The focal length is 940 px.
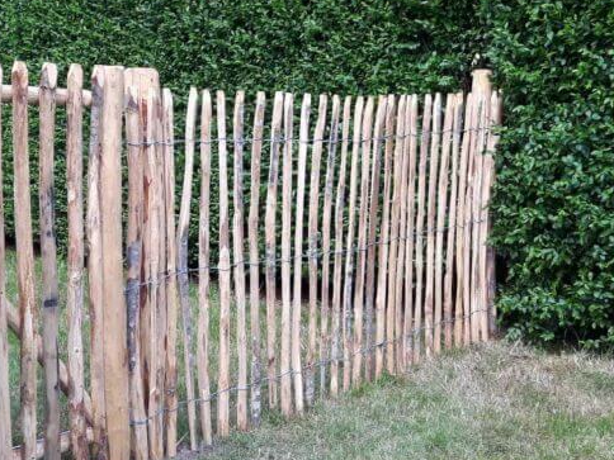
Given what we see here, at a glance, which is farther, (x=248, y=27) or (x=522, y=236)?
(x=248, y=27)

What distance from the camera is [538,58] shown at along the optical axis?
5936mm

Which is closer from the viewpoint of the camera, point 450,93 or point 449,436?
point 449,436

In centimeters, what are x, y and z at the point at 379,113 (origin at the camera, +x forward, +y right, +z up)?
(531, 41, 66)

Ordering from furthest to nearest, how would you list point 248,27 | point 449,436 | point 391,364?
point 248,27
point 391,364
point 449,436

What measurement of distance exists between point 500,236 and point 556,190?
494mm

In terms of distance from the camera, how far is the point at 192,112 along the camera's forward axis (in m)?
4.27

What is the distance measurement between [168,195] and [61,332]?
260 cm

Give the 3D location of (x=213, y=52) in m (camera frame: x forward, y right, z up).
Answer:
(7.29, -0.73, 1.39)

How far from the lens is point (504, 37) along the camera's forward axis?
5949mm

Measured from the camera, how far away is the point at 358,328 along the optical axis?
5.28 m

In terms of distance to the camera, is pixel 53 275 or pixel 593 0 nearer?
pixel 53 275

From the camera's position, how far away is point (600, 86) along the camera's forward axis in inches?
224

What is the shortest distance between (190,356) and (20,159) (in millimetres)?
1339

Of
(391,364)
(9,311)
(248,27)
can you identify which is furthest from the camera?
(248,27)

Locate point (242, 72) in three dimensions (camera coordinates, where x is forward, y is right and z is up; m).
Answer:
(7.15, -0.49, 1.20)

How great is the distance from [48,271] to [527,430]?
2490 millimetres

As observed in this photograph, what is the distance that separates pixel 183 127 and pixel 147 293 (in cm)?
443

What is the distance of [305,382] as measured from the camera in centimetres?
511

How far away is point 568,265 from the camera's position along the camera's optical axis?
600cm

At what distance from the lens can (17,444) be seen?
4.00 metres

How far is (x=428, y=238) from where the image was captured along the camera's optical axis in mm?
5718

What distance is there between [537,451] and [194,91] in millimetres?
2307
